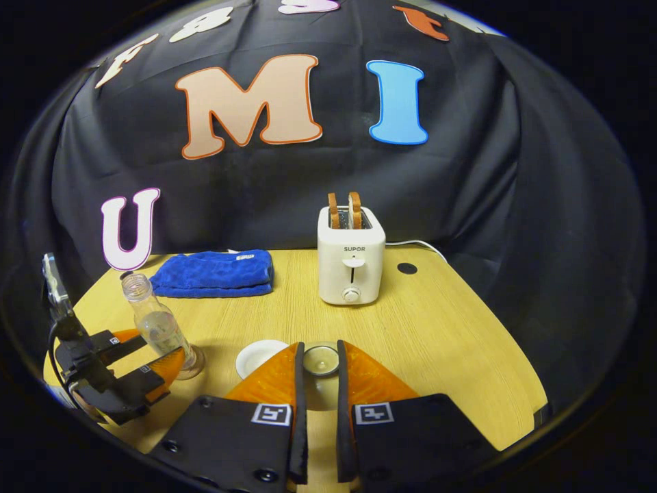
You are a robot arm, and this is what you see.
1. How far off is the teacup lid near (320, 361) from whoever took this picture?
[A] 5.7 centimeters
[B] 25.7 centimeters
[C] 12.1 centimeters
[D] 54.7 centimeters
[C] 12.1 centimeters
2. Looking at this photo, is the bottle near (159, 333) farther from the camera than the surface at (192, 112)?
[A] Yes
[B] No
[B] No
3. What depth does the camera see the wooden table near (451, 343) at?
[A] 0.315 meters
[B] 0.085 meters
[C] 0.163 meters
[A] 0.315 meters
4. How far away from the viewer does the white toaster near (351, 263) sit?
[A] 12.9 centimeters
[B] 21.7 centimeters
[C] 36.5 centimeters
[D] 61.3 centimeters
[C] 36.5 centimeters
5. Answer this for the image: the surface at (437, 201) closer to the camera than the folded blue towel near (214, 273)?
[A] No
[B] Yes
[A] No
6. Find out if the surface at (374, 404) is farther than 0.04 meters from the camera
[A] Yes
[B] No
[A] Yes
